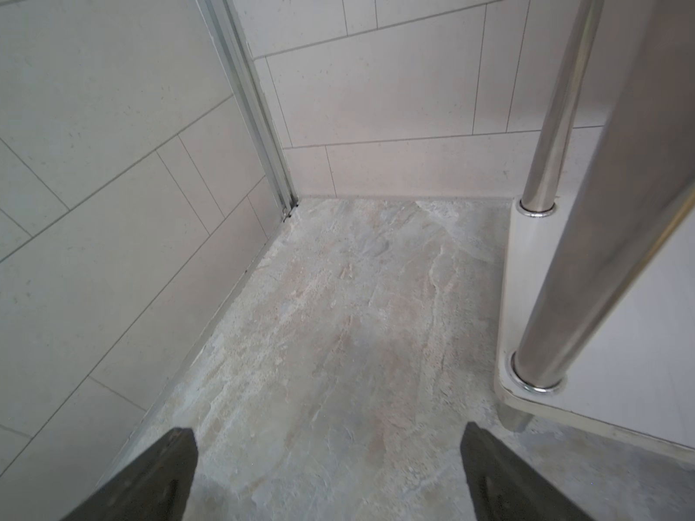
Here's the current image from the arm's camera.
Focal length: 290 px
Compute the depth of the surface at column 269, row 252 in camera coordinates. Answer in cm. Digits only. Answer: 42.1
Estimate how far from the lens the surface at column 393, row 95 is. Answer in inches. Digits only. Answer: 15.3
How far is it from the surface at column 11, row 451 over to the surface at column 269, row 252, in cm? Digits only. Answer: 30.6
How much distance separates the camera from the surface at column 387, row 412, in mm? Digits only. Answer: 242
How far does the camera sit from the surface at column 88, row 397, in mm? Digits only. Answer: 276
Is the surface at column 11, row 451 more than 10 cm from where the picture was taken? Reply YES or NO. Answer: YES
